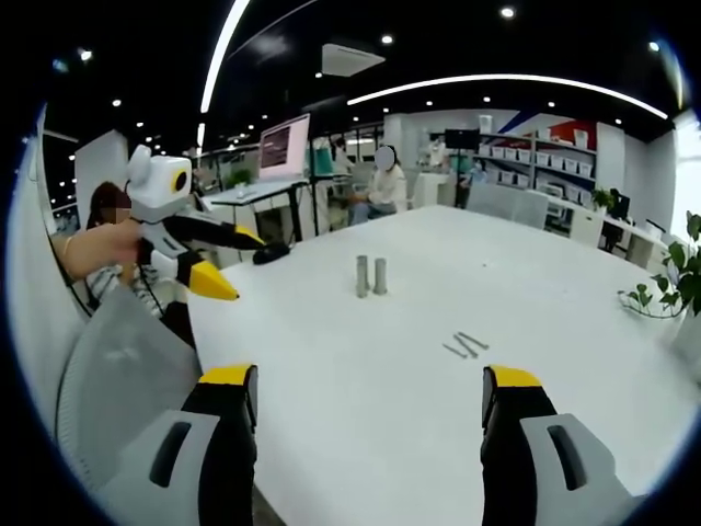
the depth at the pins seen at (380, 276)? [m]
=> 0.41 m
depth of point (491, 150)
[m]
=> 4.27 m
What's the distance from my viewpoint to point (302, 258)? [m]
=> 0.59 m
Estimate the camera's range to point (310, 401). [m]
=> 0.22 m
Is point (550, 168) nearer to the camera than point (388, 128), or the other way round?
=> point (550, 168)
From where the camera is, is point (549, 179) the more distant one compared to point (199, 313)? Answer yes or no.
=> yes
